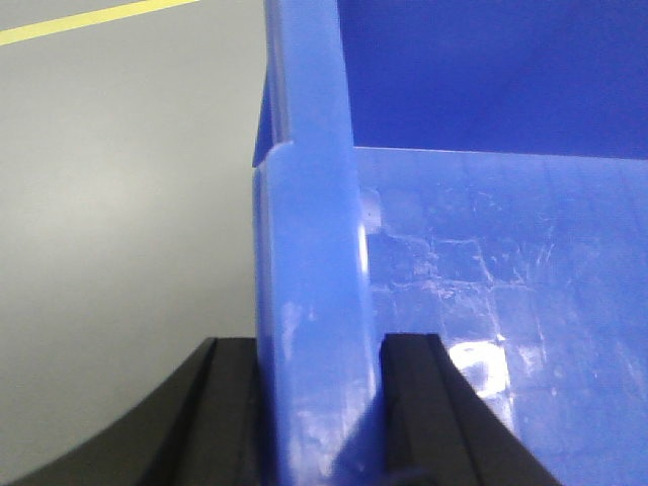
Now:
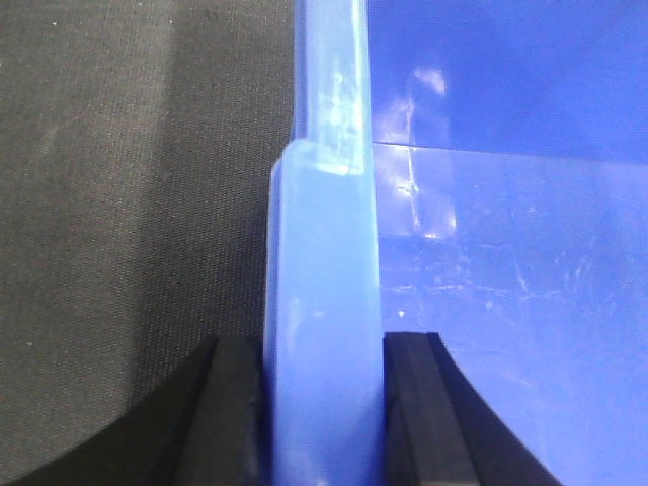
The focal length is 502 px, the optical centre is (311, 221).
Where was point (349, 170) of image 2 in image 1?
moved
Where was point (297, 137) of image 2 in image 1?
moved
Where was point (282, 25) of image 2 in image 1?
[264, 29]
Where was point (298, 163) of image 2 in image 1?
moved
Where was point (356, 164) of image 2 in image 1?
moved
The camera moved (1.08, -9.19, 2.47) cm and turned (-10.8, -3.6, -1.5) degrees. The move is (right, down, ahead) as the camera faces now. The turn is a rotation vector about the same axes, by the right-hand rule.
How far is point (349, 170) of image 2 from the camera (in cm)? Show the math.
Same point in image 1: it moved, so can't triangulate
Depth ≈ 10.0 cm
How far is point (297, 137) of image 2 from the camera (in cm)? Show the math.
Same point in image 1: it moved, so can't triangulate
Depth ≈ 10.4 cm
